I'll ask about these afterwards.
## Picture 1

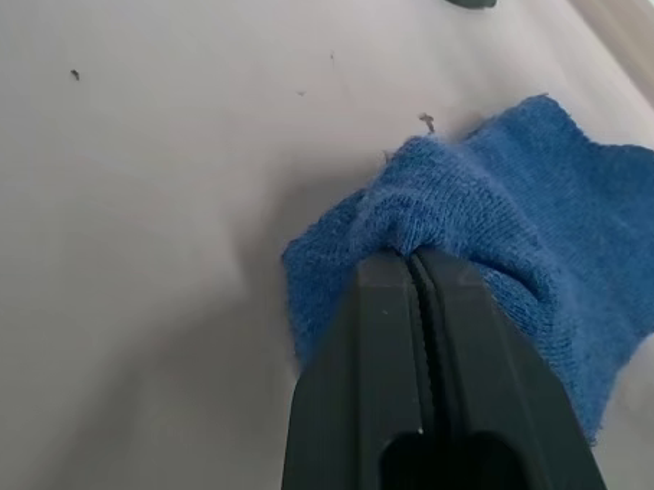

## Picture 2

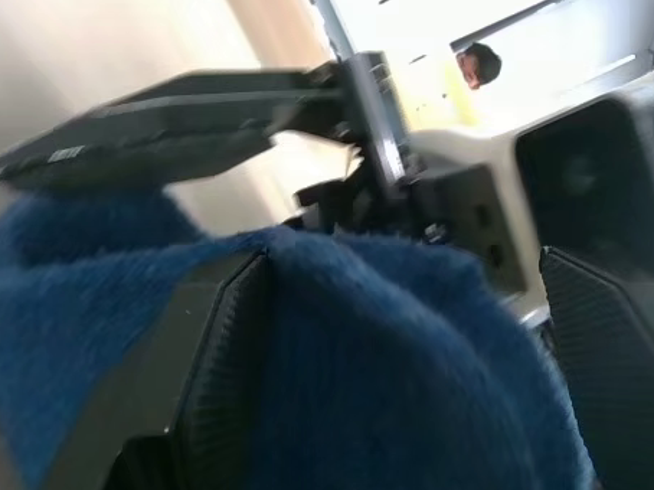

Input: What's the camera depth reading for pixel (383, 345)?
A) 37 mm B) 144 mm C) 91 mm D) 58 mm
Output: C) 91 mm
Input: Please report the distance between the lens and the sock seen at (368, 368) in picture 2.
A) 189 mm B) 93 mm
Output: B) 93 mm
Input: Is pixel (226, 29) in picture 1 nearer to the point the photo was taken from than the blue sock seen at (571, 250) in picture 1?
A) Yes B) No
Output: A) Yes
